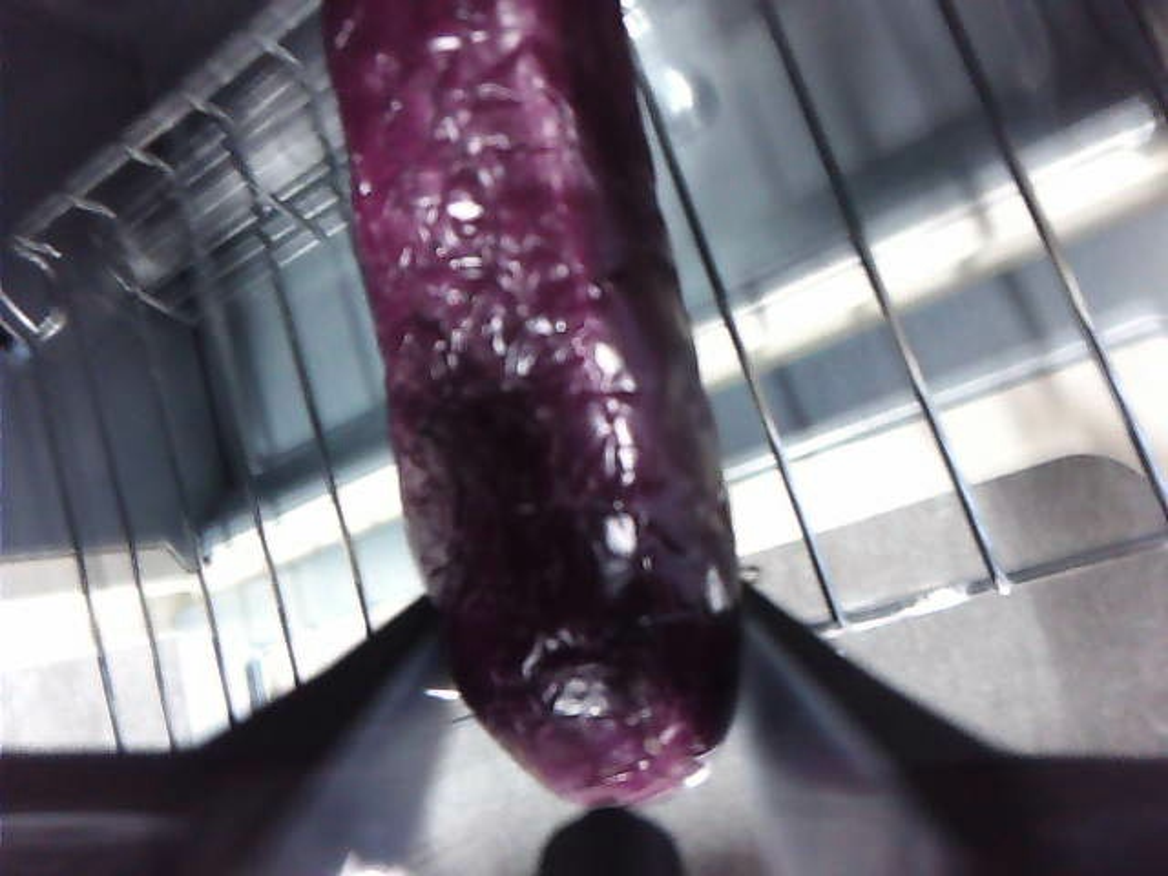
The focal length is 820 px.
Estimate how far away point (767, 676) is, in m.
0.105
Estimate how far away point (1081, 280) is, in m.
0.147
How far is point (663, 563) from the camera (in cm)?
9.8
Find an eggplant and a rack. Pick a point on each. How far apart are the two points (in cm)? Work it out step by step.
Eggplant: pixel (528, 384), depth ≈ 9.4 cm
Rack: pixel (860, 402), depth ≈ 16.2 cm
Offset across the image ≈ 6.0 cm
Depth offset = 16.2 - 9.4 = 6.8 cm
Distance = sqrt(offset across the image^2 + depth offset^2) = sqrt(6.0^2 + 6.8^2) = 9.1 cm
